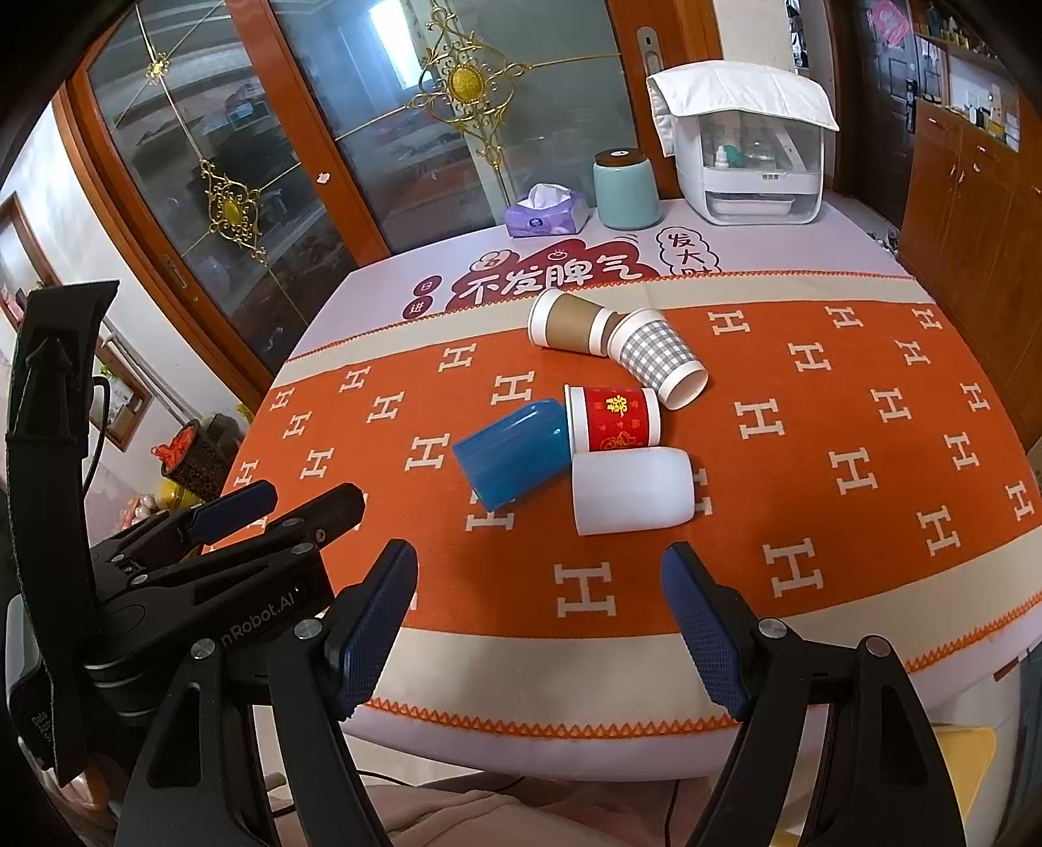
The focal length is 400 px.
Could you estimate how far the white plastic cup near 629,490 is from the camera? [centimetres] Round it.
29 centimetres

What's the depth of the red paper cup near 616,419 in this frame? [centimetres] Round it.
33 centimetres

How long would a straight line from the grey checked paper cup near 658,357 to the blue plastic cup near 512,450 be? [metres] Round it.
0.16 metres

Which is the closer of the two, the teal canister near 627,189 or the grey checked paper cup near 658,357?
The grey checked paper cup

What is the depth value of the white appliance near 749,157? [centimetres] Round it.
46 centimetres

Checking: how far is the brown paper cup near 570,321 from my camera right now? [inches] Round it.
17 inches

